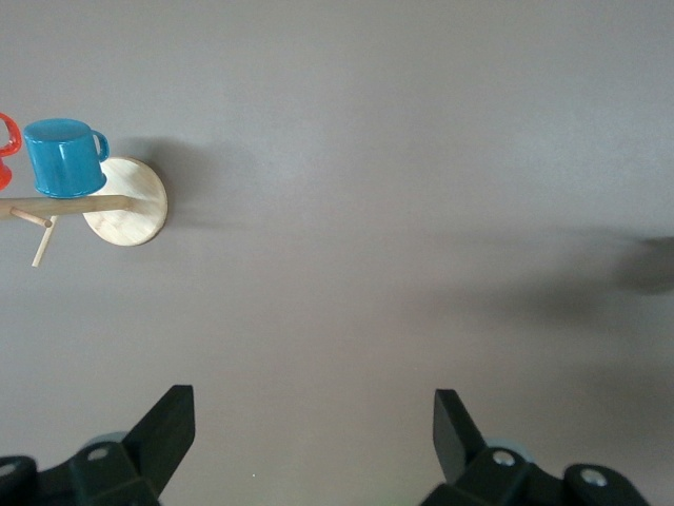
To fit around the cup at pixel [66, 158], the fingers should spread 8.8cm.
